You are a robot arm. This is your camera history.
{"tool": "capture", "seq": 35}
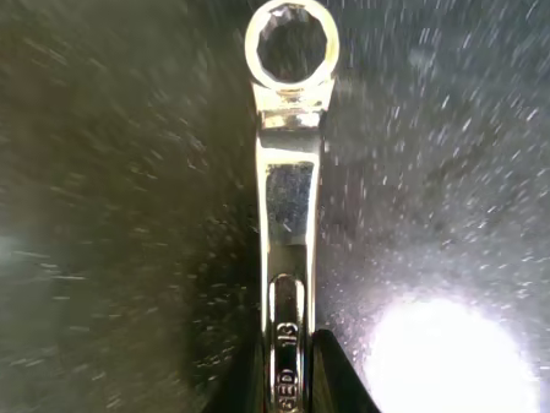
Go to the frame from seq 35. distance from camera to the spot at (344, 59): 12 centimeters
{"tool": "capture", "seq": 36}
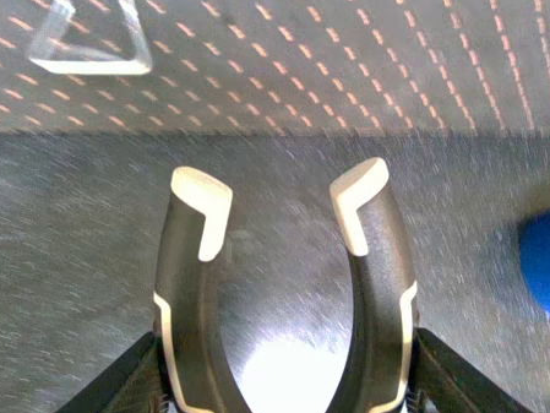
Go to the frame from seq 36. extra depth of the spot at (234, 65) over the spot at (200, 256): 14 centimeters
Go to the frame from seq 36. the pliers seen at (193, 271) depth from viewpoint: 8 centimeters
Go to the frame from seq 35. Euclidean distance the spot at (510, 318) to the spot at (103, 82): 14 centimeters
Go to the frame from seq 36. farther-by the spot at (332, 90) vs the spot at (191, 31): 5 centimeters
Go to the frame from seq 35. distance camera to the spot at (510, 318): 12 centimeters
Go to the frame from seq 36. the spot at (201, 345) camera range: 8 centimeters
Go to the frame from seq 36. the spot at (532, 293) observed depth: 29 centimeters
